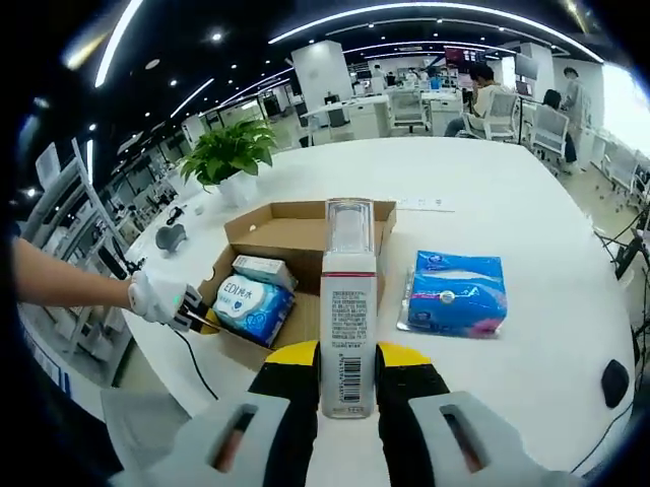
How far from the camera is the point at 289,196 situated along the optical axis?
0.663m

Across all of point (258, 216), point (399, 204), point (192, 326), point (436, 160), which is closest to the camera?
point (192, 326)

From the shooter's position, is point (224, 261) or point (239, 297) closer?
point (239, 297)

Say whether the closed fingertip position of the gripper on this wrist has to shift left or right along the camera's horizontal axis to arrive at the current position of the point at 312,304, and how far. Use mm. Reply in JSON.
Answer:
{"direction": "left", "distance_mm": 59}

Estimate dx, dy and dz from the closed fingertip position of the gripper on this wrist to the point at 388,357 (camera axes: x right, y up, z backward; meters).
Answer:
(0.009, 0.007, 0.043)

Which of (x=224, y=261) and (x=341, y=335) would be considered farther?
(x=224, y=261)

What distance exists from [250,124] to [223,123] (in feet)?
19.457

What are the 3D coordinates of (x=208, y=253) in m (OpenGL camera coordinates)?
(-0.395, -0.015, -0.551)

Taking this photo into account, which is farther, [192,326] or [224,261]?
[224,261]

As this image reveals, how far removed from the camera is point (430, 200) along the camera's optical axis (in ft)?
1.568

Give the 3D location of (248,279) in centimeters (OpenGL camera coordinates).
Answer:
(-16.0, -5.4, -34.2)

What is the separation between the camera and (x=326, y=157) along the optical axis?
0.868 m

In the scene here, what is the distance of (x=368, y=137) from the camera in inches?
112.80

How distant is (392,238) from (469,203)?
8.74 inches

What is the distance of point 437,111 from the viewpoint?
2206 mm

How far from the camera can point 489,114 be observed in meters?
1.408

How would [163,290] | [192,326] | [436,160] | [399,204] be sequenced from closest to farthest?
[163,290]
[192,326]
[399,204]
[436,160]

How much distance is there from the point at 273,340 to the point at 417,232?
330 millimetres

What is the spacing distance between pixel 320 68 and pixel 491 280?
5.803 metres

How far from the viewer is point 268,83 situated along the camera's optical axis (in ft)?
14.106

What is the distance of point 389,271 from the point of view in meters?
0.357

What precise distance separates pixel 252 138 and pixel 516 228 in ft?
2.555

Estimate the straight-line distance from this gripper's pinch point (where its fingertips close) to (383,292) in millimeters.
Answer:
207

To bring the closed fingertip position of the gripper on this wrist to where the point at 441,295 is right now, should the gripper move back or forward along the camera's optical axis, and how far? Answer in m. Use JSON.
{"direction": "forward", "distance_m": 0.106}

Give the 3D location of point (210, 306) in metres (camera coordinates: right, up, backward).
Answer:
(-0.235, -0.106, -0.324)

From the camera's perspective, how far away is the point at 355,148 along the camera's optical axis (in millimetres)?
872

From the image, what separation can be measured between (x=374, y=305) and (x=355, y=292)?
0.036 ft
